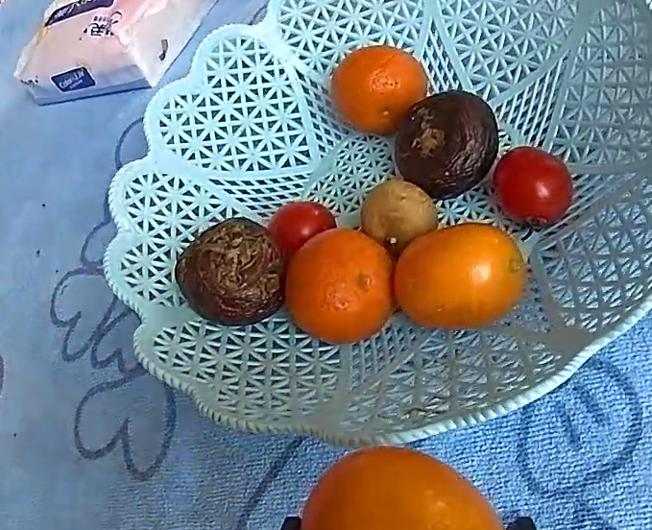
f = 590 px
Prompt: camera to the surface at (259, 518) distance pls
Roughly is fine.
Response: 8 in.

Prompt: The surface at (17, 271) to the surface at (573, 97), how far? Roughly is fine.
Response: 12 in.

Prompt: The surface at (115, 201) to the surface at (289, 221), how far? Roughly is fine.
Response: 3 in.

